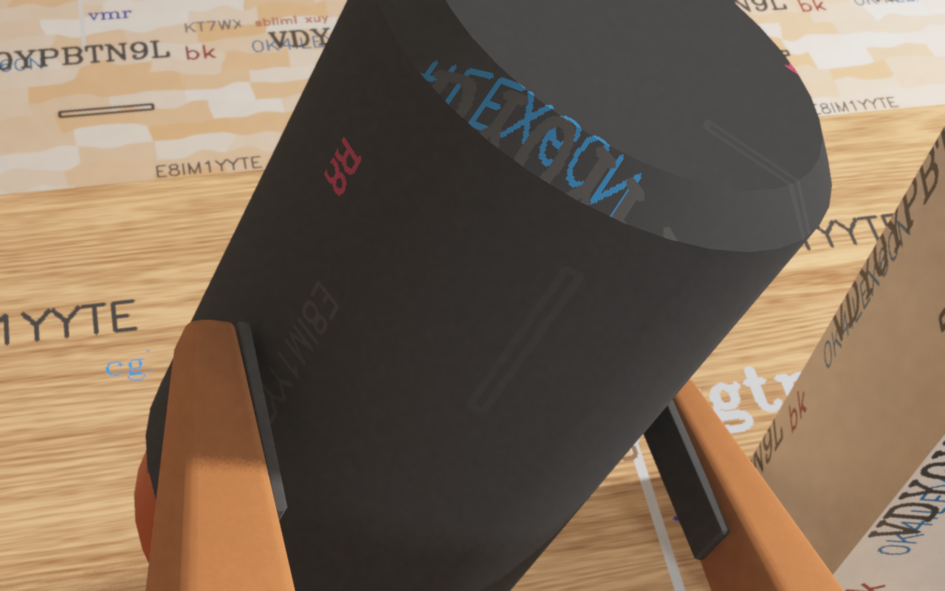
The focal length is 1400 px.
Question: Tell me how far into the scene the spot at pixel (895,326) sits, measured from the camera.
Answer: approx. 343mm

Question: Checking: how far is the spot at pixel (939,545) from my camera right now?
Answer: approx. 355mm

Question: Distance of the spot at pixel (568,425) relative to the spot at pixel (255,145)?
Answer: approx. 1136mm

